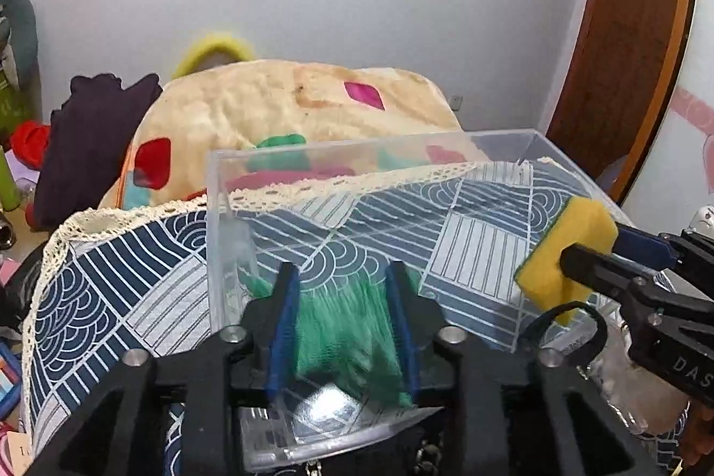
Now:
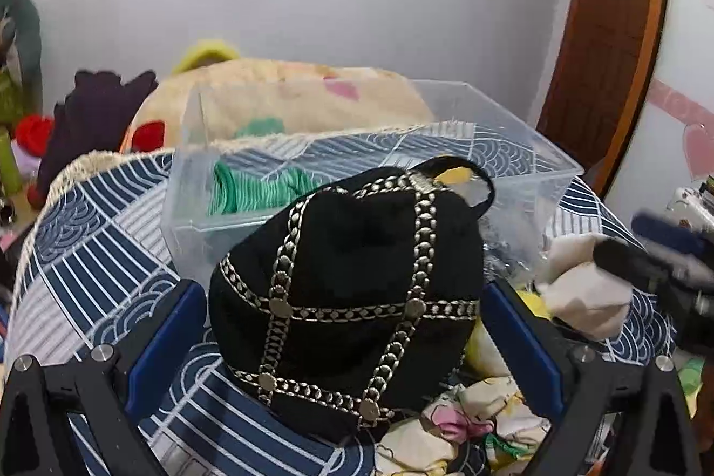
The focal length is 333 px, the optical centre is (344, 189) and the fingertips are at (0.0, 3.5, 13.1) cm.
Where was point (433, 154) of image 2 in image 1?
[494, 211]
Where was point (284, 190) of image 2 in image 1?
[342, 304]
